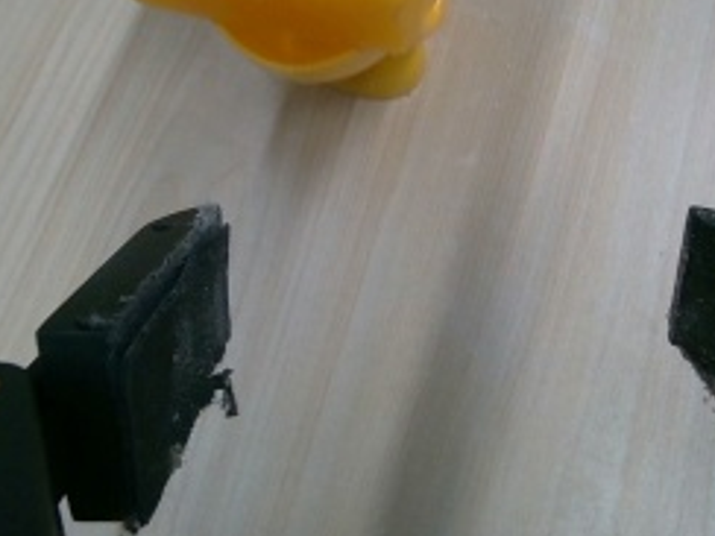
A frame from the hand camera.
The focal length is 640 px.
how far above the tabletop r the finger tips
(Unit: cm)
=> 7.5 cm
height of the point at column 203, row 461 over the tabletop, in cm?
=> 0.0 cm
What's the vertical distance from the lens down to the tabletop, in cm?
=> 18.6 cm
